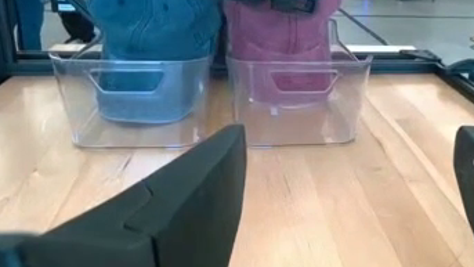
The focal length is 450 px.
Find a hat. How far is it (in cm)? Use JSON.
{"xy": [155, 17], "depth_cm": 58.1}
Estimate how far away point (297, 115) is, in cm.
53.6
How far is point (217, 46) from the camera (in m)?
0.729
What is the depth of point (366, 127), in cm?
60.0
